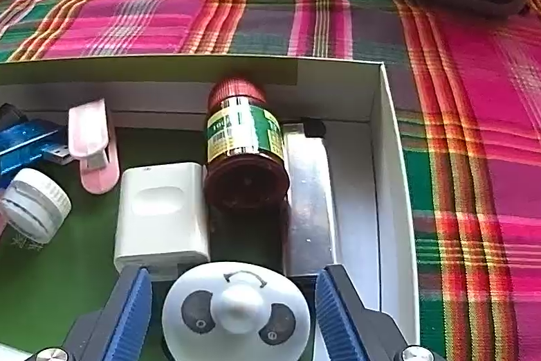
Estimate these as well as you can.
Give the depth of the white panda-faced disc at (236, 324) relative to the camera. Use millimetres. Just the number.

117

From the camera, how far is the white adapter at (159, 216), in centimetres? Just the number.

14.6

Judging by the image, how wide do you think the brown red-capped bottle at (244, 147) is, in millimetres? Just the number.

28

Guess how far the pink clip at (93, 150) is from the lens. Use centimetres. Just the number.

16.5

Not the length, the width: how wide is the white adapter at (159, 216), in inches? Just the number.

1.3

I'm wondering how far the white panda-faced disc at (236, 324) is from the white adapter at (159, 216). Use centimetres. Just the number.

4.8

